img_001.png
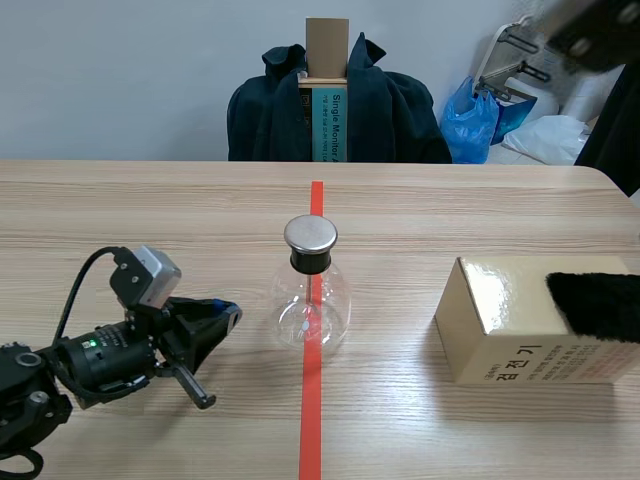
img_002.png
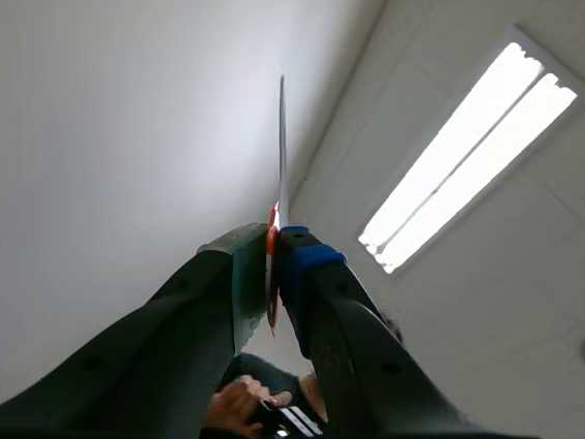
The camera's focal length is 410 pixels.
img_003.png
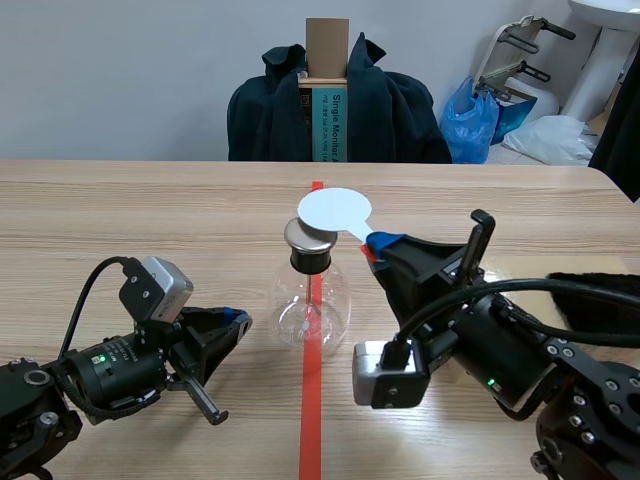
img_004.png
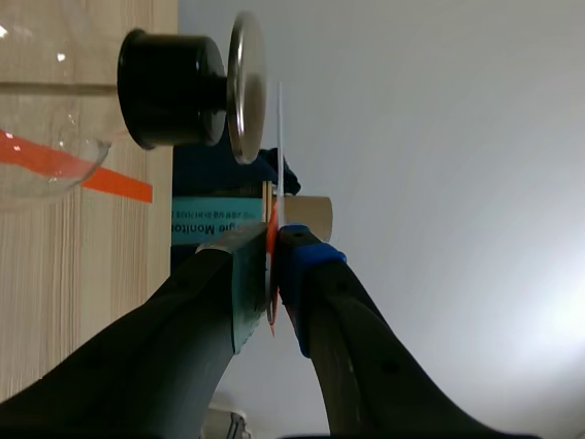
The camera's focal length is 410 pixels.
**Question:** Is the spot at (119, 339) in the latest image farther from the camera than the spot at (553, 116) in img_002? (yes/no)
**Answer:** No.

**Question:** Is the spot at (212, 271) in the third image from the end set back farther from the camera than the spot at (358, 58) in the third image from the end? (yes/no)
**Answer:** No.

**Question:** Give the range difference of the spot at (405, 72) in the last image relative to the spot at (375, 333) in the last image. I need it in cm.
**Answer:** 82 cm.

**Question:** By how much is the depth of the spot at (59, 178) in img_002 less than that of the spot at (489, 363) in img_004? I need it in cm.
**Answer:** 44 cm.

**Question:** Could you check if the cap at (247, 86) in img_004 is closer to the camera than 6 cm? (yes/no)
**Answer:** No.

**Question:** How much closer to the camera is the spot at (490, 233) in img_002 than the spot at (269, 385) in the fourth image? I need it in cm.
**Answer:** 37 cm.

